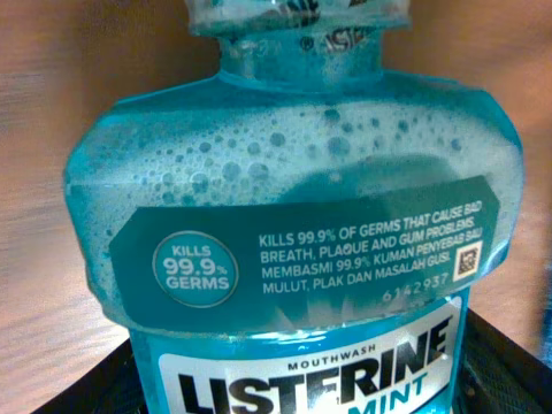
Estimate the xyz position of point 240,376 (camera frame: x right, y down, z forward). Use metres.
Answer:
(-0.005, 0.027, 0.059)

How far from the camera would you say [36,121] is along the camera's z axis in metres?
0.077

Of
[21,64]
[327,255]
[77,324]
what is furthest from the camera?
[77,324]

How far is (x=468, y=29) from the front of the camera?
80 millimetres

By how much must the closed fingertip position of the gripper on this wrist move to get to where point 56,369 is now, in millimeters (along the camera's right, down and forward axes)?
(-63, 8, 6)

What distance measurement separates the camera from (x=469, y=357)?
0.218 ft

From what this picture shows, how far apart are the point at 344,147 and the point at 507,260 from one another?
8.5 cm

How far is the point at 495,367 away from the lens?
0.199ft

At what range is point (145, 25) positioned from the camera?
0.073m

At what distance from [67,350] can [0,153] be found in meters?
0.052

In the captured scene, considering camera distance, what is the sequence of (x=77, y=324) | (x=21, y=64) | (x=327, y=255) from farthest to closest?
(x=77, y=324), (x=21, y=64), (x=327, y=255)

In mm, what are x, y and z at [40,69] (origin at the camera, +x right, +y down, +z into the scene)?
(-45, -26, 74)

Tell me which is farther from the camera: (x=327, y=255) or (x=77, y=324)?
(x=77, y=324)

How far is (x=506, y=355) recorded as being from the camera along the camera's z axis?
6.2 cm

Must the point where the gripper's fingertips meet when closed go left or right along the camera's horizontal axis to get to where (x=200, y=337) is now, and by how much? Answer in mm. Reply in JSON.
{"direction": "left", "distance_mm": 17}

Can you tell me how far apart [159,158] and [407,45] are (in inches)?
2.37

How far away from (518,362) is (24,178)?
0.332 ft

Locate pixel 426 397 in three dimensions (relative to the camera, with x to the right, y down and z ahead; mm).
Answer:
(27, 34, 66)

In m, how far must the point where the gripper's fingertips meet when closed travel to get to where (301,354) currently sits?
0.039

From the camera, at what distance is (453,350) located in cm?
6.6

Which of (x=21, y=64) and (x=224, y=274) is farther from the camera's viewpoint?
(x=21, y=64)

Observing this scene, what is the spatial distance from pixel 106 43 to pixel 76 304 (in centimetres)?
6.1

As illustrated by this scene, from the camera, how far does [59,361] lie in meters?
0.100

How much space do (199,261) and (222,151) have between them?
1.5 cm

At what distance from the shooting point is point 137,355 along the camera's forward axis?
63 millimetres
